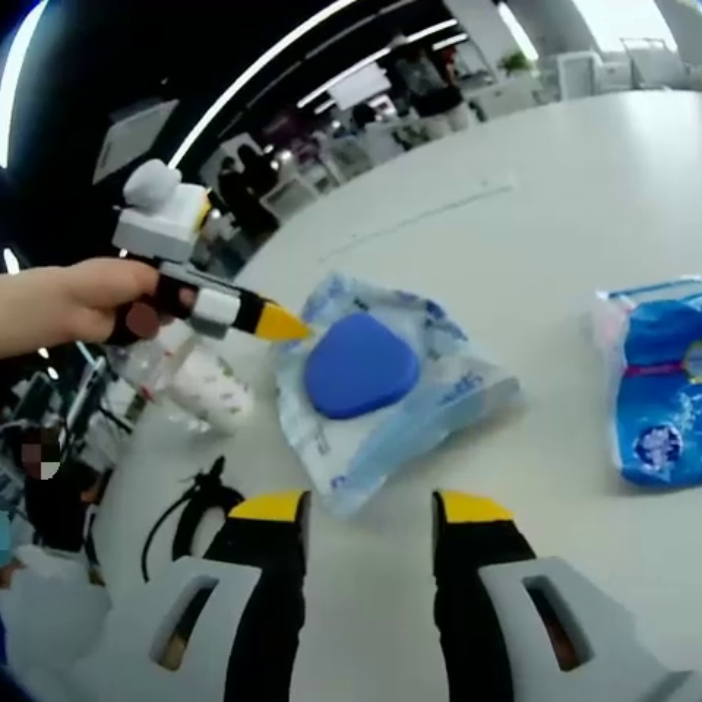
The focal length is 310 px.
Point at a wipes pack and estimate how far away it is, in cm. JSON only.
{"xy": [350, 457], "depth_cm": 15.4}
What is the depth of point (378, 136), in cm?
233.0
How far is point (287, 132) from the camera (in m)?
2.69
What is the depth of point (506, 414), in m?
0.13
